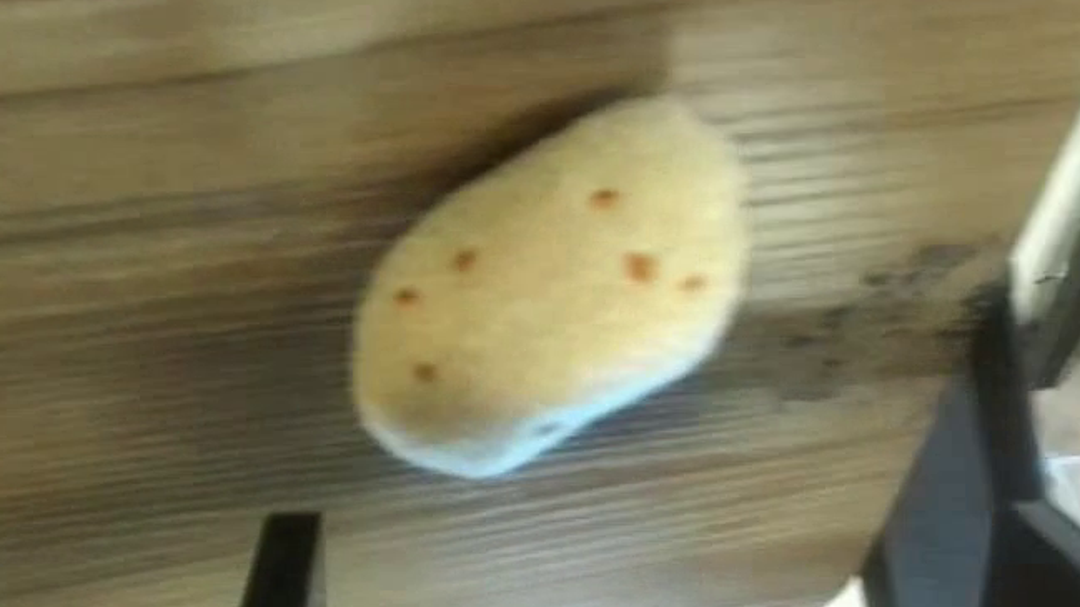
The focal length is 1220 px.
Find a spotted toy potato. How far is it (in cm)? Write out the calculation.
Position in the image: (551, 298)
Edge pixels: (355, 401), (743, 185)
Size in pixels = √((743 - 355)² + (401 - 185)²) = 444 px
True size ≈ 6.1 cm
Depth = focal length · true size / size in pixels = 1220 · 6.1 / 444 = 16.8 cm
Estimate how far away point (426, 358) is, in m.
0.165
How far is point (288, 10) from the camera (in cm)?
14.2
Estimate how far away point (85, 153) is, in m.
0.151
